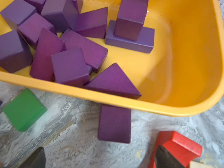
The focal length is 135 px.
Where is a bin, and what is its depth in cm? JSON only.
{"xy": [190, 41], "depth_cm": 15.2}
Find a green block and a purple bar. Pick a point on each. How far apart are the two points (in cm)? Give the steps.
Green block: pixel (24, 109), depth ≈ 13.7 cm
Purple bar: pixel (115, 123), depth ≈ 12.3 cm
Gap in the image plane ≈ 9.1 cm
Depth gap = 13.7 − 12.3 = 1.4 cm
Distance = √(gap in the image plane² + depth gap²) = √(9.1² + 1.4²) = 9.2 cm
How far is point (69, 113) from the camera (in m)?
0.153
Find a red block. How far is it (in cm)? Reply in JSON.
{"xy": [178, 149], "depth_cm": 12.1}
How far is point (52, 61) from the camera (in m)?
0.123
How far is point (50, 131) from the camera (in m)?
0.145
